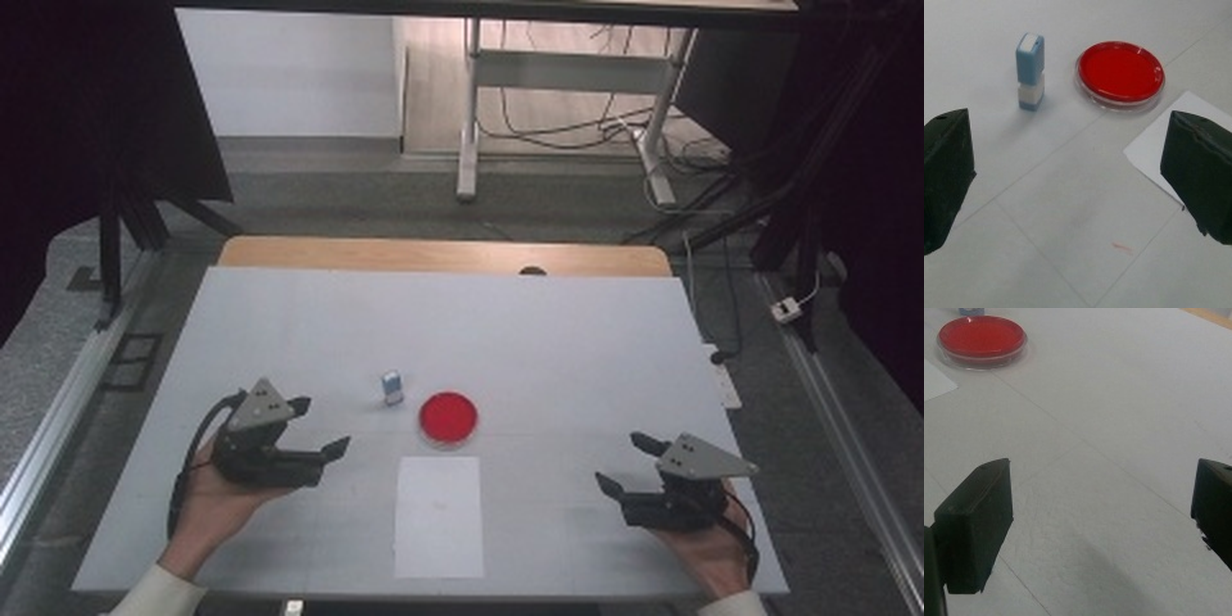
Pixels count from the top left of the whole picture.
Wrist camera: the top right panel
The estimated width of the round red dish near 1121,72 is 7.6 cm.
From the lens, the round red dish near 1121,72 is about 24.5 cm away.
